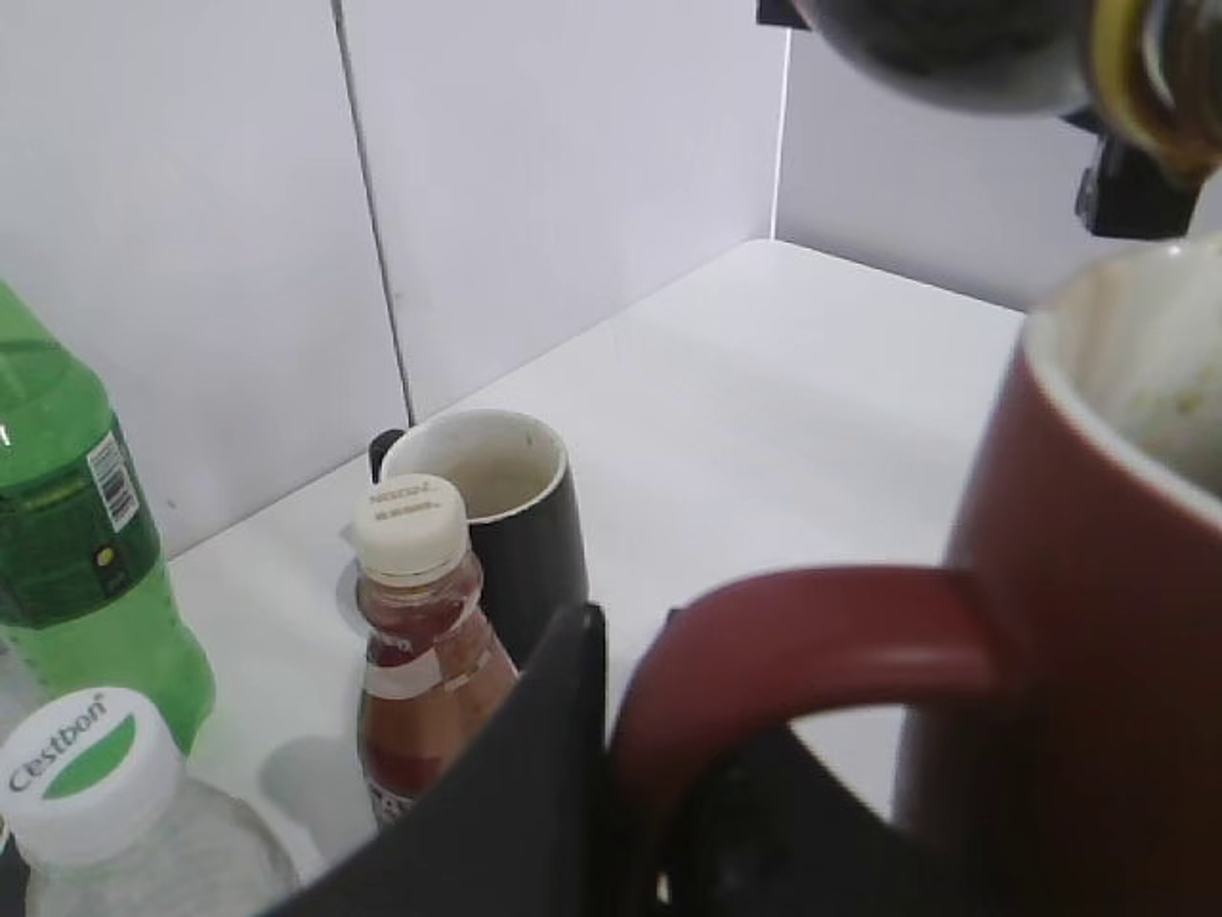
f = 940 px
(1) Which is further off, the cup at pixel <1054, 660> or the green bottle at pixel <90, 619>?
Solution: Looks like the green bottle.
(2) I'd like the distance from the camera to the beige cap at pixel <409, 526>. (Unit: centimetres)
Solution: It's 26.6 centimetres away.
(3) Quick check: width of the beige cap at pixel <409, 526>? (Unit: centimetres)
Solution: The beige cap at pixel <409, 526>: about 3.1 centimetres.
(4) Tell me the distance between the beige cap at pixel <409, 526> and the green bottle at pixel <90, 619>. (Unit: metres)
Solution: About 0.147 metres apart.
